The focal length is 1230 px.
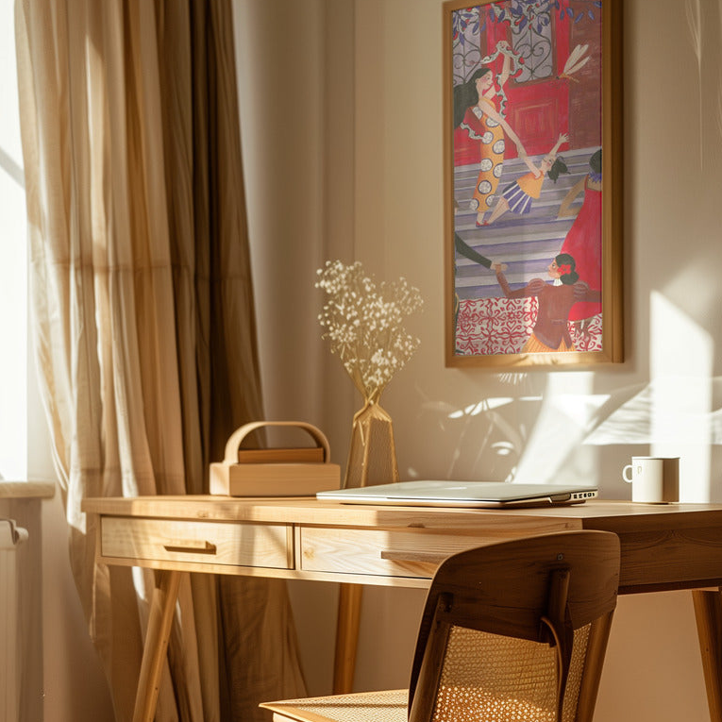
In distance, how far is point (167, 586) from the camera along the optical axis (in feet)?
7.66

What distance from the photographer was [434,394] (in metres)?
2.58

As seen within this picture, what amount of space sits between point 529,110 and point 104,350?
3.21 feet

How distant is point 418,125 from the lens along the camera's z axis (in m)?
2.64

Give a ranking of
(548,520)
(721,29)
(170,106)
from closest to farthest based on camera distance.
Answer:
(548,520) → (721,29) → (170,106)

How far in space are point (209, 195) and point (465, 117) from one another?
0.60 meters

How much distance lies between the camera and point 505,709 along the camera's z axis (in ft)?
5.15

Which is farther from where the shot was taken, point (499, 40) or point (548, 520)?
point (499, 40)

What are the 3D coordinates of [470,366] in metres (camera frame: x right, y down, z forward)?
(0.22, 0.01, 2.52)

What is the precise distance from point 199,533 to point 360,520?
0.37 m

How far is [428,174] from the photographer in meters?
2.62

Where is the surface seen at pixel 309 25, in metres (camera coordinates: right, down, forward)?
(-0.12, -0.77, 2.84)

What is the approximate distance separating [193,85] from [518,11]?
0.74 m

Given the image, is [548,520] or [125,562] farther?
[125,562]

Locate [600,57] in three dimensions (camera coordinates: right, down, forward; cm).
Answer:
(46, -58, 236)

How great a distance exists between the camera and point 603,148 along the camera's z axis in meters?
2.35

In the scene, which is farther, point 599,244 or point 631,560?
point 599,244

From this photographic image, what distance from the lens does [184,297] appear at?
2.62 m

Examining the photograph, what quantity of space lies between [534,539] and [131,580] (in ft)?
4.20

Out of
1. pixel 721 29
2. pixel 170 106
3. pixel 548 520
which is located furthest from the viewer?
pixel 170 106

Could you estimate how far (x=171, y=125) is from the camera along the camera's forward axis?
2657 millimetres

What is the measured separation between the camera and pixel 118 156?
253cm

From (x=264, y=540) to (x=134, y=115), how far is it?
3.34ft
